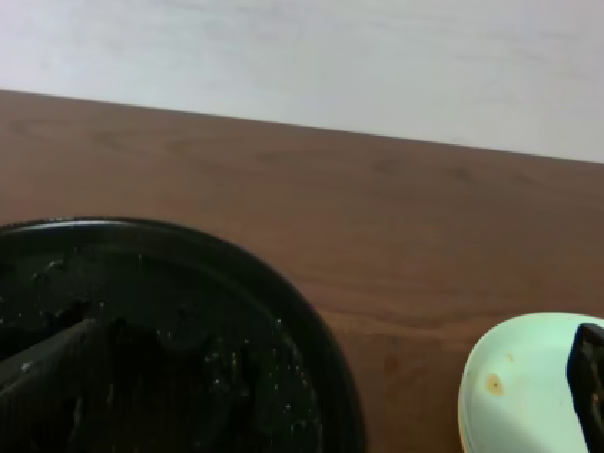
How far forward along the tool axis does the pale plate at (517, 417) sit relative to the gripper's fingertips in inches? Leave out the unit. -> 4.6
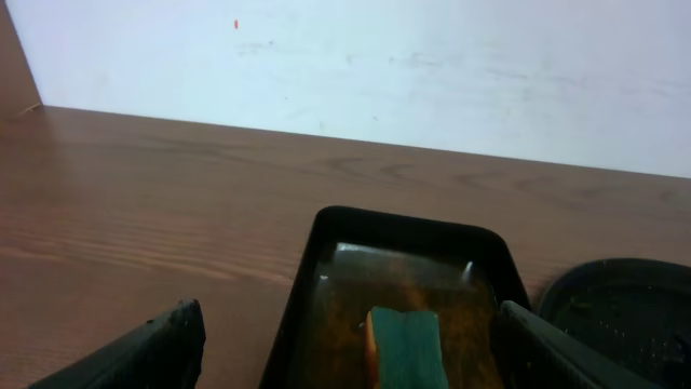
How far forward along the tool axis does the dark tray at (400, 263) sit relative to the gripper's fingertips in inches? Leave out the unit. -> 8.6
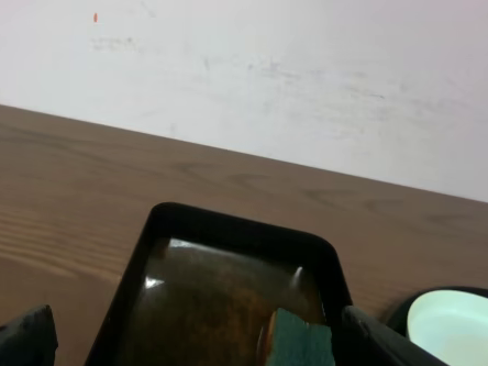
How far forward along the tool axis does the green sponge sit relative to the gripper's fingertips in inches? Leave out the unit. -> 4.1
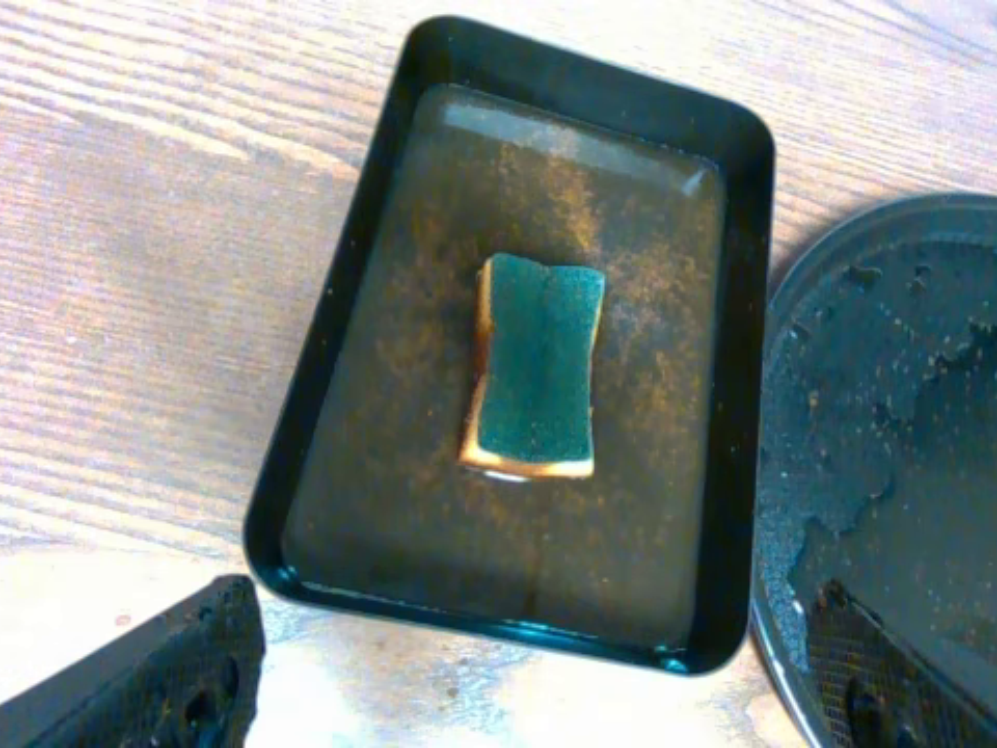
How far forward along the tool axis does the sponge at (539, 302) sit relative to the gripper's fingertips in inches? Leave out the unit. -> 7.9
